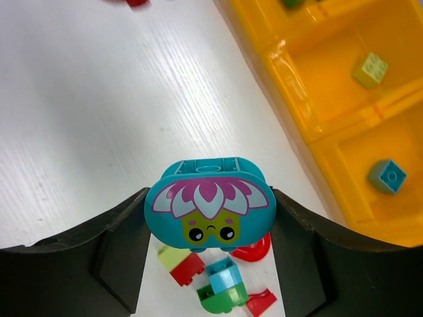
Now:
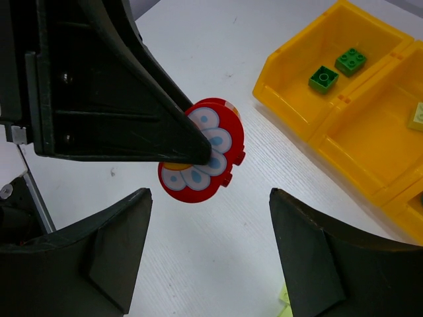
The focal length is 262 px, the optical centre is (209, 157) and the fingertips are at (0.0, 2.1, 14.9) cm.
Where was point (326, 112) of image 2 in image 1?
[298, 20]
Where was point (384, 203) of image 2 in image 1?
[316, 140]
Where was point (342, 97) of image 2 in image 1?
[321, 8]
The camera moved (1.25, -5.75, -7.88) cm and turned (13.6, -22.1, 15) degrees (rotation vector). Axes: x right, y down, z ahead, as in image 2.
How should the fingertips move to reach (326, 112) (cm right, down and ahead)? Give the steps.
In image 1: (298, 20)
Lens distortion: small
With the camera's turn undone = (298, 20) rotated by (-13.6, 22.1, -15) degrees = (377, 40)
Parallax in y = 40 − 112 = -72 px
Pixels from centre = 40 − 157 = -117 px
Depth = (focal length × move down − pixels from centre × move ahead) ÷ parallax = (262 × (-5.75) − (-117) × (-7.88)) ÷ (-72) = (-1506.5 − 921.96) ÷ (-72) = -2428.46 ÷ (-72) = 33.7 cm
Right of the camera ≈ 15.3 cm
Down from the camera ≈ -5.9 cm
From the fingertips = (right, down, depth) − fingertips = (15.3, -5.9, 33.7) − (0.0, 2.1, 14.9) = (15.3, -8.0, 18.8) cm
Between the fingers? no
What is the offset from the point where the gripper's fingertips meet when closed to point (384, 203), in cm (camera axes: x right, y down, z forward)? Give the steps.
In image 1: (316, 140)
Lens distortion: small
With the camera's turn undone = (316, 140) rotated by (-13.6, 22.1, -15) degrees = (461, 156)
Parallax in x = 461 − 384 = 77 px
Pixels from centre = 461 − 209 = 252 px
Depth = (focal length × move right − pixels from centre × move ahead) ÷ parallax = (262 × 1.25 − 252 × (-7.88)) ÷ 77 = (327.5 − (-1985.76)) ÷ 77 = 2313.26 ÷ 77 = 30.0 cm
Right of the camera ≈ 20.4 cm
Down from the camera ≈ 5.4 cm
From the fingertips = (right, down, depth) − fingertips = (20.4, 5.4, 30.0) − (0.0, 2.1, 14.9) = (20.4, 3.3, 15.1) cm
Between the fingers? no
